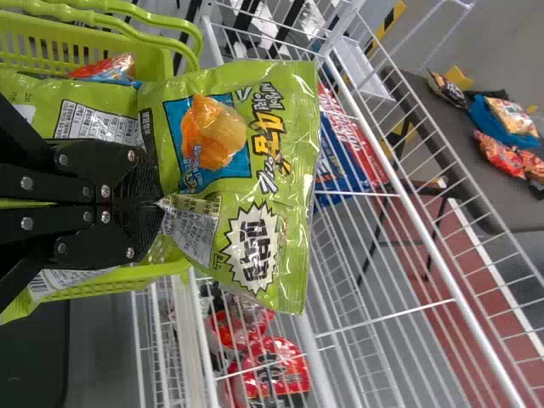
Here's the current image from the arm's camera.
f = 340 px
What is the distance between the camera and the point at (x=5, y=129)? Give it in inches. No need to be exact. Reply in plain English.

From where the picture was taken, the point at (x=5, y=129) is about 4 inches away.

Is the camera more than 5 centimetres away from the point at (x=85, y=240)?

yep

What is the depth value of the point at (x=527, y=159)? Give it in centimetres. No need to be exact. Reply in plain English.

The z-distance from the camera to the point at (x=527, y=159) is 134 centimetres.

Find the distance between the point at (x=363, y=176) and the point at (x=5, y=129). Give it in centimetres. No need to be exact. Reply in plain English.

The distance from the point at (x=363, y=176) to the point at (x=5, y=129) is 50 centimetres.

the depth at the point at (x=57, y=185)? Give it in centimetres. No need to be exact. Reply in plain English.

The point at (x=57, y=185) appears at a camera distance of 11 centimetres.

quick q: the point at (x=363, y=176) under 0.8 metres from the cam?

yep

